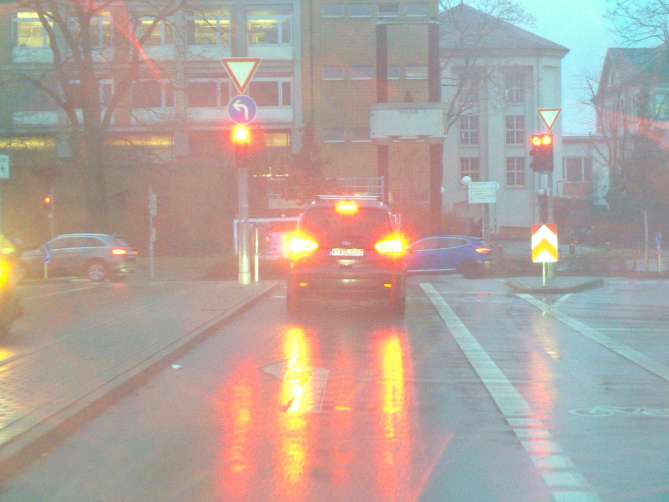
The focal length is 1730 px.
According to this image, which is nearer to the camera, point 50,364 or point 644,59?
point 50,364

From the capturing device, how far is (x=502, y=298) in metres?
34.7

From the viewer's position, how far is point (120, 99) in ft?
114

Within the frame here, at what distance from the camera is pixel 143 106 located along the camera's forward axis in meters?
34.9

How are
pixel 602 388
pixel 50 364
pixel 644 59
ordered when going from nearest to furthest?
pixel 50 364 → pixel 602 388 → pixel 644 59

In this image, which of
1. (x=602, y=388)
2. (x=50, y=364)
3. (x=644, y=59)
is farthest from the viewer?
(x=644, y=59)

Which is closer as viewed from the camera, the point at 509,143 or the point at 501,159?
the point at 501,159

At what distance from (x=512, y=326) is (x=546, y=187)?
2.85 metres

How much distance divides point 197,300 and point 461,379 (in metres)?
5.55

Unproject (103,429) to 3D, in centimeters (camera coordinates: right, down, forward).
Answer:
(-161, 123, 1208)

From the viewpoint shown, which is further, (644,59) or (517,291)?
(644,59)

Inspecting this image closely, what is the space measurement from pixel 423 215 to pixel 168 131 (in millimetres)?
5418

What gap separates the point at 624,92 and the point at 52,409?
23614 mm

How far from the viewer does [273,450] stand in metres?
35.0

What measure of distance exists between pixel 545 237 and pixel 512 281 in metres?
1.14

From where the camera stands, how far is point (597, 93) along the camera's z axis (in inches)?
1472

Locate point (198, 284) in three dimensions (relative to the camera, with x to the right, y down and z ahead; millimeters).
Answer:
(-2748, 665, 34941)

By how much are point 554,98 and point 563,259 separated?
458cm

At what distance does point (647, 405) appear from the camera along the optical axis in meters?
34.2

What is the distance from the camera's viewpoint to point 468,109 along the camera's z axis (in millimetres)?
34736

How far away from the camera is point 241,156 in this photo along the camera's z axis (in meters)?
35.0

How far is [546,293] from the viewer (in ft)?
113

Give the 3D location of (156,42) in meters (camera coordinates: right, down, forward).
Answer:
(-3.56, -4.14, 34.69)
